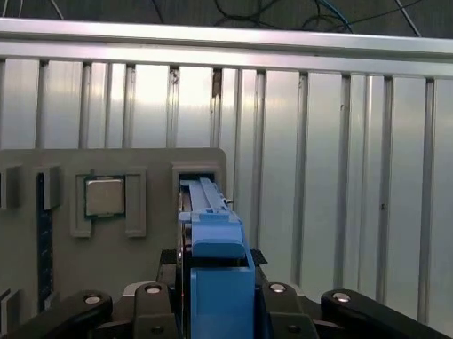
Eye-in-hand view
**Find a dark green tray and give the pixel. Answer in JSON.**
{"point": null}

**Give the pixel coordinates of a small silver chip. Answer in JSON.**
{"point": [106, 198]}

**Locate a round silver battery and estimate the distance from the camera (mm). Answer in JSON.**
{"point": null, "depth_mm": null}

